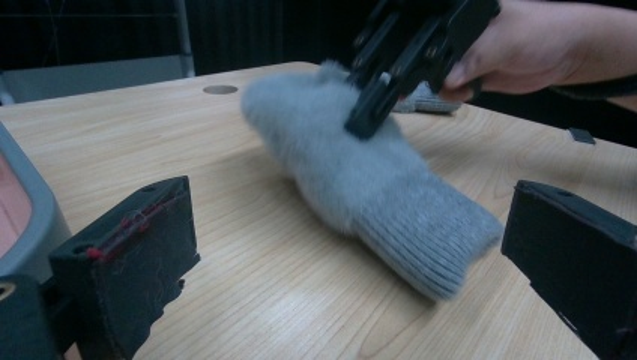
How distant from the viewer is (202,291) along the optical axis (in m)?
0.168

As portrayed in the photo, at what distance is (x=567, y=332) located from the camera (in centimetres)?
15.9

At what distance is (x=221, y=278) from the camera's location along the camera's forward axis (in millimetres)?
177

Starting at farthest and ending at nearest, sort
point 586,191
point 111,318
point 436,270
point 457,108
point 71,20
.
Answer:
point 71,20 → point 457,108 → point 586,191 → point 436,270 → point 111,318

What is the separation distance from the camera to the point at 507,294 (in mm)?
178

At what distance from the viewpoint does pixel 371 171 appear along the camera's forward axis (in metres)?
0.195

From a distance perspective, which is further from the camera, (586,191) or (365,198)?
(586,191)

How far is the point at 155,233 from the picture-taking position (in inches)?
2.78

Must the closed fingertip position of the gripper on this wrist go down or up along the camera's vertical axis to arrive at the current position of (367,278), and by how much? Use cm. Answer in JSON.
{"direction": "down", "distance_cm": 4.8}

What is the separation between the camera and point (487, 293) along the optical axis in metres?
0.178

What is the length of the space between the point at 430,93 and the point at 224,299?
14.15 inches

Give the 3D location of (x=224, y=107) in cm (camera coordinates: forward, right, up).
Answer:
(41.6, -12.0, 9.4)

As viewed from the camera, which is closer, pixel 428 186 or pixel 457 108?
pixel 428 186

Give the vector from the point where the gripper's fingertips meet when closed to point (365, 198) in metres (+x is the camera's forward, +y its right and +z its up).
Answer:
(0.073, 0.017, -0.003)

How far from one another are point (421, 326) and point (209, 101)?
0.380 metres

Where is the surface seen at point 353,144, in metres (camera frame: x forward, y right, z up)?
(0.202, 0.022, 0.022)

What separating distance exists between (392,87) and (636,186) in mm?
269

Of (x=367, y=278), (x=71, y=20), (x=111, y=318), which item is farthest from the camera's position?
(x=71, y=20)

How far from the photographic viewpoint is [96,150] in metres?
0.295

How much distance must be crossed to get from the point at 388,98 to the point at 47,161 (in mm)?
283

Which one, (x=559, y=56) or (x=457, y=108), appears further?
(x=457, y=108)

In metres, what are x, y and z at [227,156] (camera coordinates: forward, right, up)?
(0.299, -0.084, 0.022)

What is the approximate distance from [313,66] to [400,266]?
1.842ft

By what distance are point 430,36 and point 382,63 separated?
0.048 m

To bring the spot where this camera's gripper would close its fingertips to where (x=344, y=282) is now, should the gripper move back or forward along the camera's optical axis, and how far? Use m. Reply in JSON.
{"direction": "forward", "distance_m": 0.066}

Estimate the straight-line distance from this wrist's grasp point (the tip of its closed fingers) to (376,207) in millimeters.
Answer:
73

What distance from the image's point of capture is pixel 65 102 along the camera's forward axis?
1.319 ft
